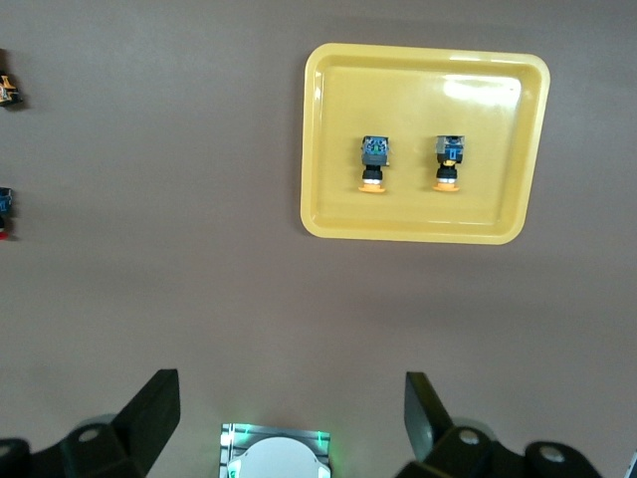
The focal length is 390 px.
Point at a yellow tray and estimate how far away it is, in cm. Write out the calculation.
Position in the image: (410, 95)
Edges: (304, 139), (536, 150)
Size in the image = √((536 - 304)² + (150 - 139)²) = 232 px
Physical size ≈ 32.9 cm
Depth = focal length · physical size / size in the image = 390 · 32.9 / 232 = 55.3 cm
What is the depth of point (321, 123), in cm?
55.3
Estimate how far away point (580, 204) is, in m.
0.590
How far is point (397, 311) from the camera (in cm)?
63.4
